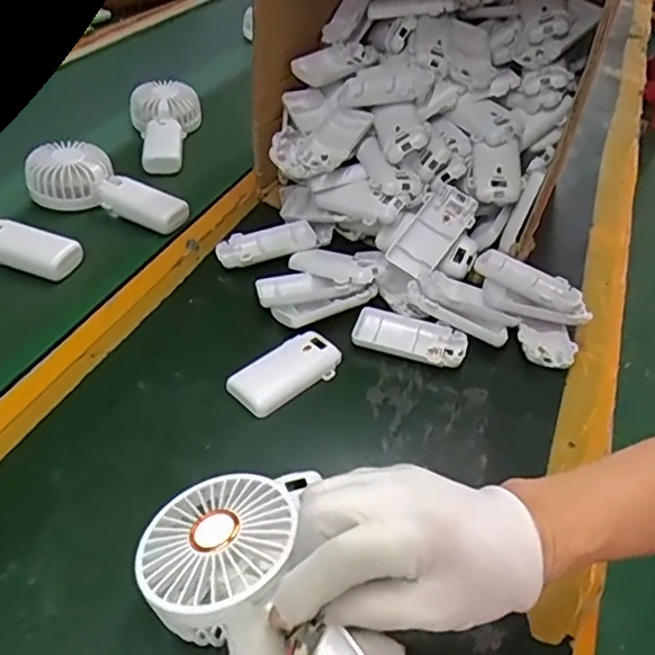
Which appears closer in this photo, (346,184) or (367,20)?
(346,184)

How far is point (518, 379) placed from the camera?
0.53 metres

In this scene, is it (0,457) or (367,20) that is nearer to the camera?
(0,457)

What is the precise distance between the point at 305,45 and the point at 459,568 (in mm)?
582

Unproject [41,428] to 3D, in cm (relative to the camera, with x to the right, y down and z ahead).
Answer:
(-20.4, 7.2, 45.1)

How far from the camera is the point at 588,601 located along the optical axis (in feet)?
1.28

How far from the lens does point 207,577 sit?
12.37 inches

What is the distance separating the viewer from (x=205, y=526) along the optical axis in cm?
33.6

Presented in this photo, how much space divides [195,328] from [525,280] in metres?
0.29

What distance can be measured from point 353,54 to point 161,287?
336 mm

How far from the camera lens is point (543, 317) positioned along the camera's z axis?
1.821 ft

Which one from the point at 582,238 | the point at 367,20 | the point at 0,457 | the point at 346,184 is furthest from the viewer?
the point at 582,238

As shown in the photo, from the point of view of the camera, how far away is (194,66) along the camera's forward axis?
1.03 meters

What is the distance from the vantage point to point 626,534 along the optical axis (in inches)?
12.39

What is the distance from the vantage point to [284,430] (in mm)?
473

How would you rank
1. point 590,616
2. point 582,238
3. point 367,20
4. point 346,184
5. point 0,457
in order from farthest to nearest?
1. point 582,238
2. point 367,20
3. point 346,184
4. point 0,457
5. point 590,616

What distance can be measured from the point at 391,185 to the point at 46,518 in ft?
1.28

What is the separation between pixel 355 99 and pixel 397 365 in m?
0.28

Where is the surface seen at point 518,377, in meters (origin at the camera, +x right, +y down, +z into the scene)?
(0.160, 0.042, 0.529)

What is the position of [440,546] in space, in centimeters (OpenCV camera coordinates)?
(4.9, 9.5, 27.3)

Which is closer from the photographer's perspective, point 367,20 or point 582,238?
point 367,20

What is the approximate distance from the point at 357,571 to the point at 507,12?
62.2 cm

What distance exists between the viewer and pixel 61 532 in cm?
39.6
